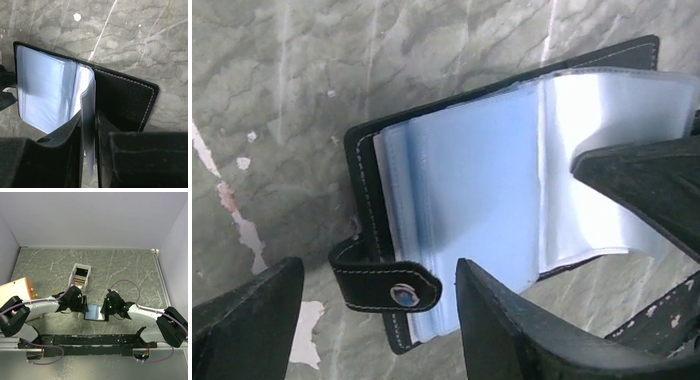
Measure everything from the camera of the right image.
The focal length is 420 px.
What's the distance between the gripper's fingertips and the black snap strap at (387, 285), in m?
0.022m
